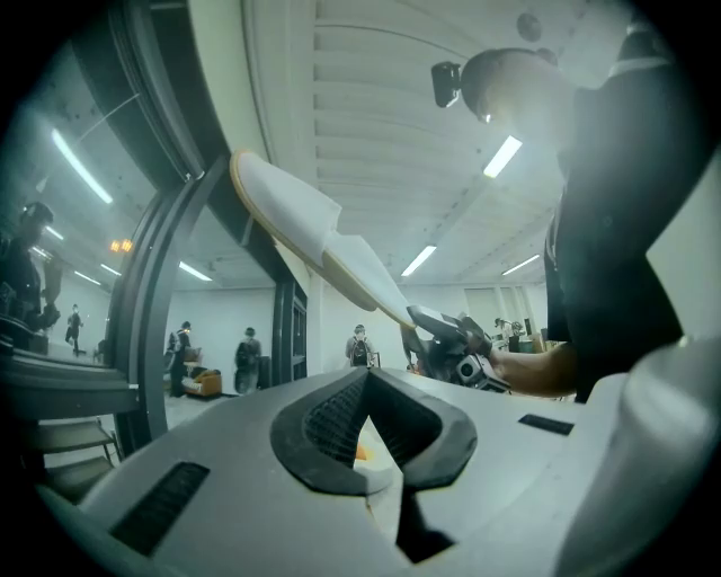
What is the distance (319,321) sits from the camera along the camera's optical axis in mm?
2982

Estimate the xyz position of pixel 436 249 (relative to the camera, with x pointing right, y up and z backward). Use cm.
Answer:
(146.7, 76.4, -322.1)

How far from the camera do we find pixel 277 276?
209.1 centimetres

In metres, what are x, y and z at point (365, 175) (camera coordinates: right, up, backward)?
(0.022, 1.245, -1.681)

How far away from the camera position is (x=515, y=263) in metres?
3.876

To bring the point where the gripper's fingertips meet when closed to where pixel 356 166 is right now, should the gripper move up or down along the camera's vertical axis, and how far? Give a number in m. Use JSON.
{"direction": "up", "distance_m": 1.337}

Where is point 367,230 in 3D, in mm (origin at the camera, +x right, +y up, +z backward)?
(67, 908, -2617)

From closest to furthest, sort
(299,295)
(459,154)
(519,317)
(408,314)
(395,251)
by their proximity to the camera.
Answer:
(408,314) → (459,154) → (299,295) → (395,251) → (519,317)

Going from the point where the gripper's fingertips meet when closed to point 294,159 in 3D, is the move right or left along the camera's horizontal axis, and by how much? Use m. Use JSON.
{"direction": "left", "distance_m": 0.564}

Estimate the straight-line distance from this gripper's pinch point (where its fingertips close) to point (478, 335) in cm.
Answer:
23.1

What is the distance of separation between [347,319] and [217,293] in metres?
3.808

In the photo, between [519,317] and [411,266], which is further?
[519,317]

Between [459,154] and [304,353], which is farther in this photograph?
[304,353]

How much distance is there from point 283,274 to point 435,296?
160.78 inches

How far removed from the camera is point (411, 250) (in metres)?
3.229

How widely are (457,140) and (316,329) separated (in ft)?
10.833

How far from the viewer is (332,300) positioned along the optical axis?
4.236 meters

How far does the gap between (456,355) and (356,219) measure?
2408 mm

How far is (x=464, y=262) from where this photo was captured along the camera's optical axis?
3760 mm

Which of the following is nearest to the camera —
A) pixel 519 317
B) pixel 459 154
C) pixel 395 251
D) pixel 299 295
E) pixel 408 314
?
pixel 408 314

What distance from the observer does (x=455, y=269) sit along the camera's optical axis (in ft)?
13.579

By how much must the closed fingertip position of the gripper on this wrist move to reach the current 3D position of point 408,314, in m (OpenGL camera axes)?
(0.053, 0.016, -0.116)

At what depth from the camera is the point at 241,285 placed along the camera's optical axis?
13.293ft

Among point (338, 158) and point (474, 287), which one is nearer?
point (338, 158)

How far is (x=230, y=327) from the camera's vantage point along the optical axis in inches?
148.30

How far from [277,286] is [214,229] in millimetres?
1568

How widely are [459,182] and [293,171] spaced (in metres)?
1.870
